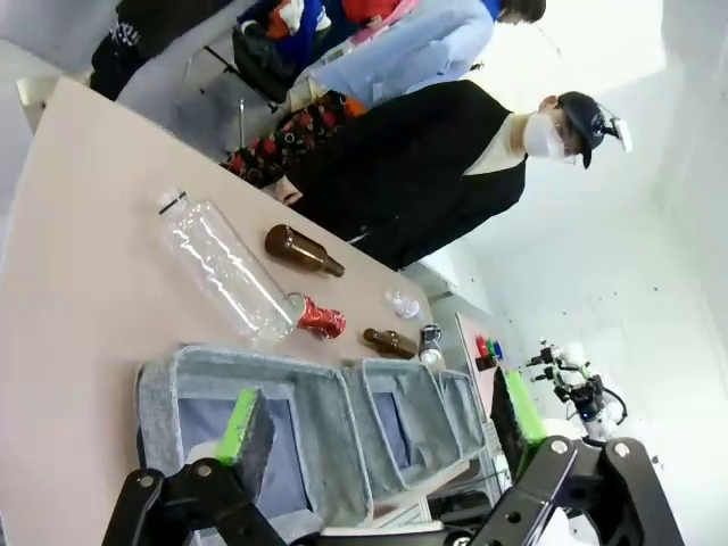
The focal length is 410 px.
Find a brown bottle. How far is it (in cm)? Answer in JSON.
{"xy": [289, 245], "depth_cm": 65.1}
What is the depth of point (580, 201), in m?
3.227
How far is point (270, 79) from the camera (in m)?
1.919
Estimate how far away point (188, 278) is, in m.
0.485
